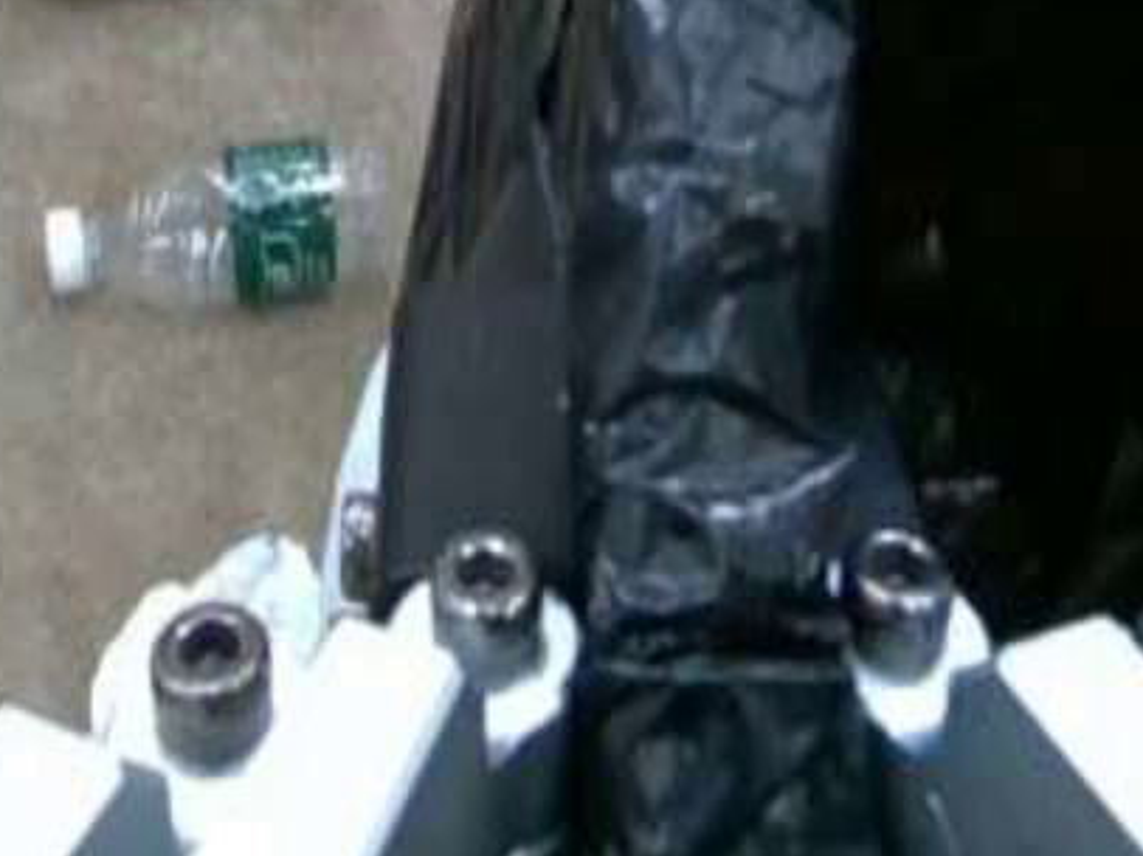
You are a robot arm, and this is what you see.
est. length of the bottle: 170 mm
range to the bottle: 688 mm
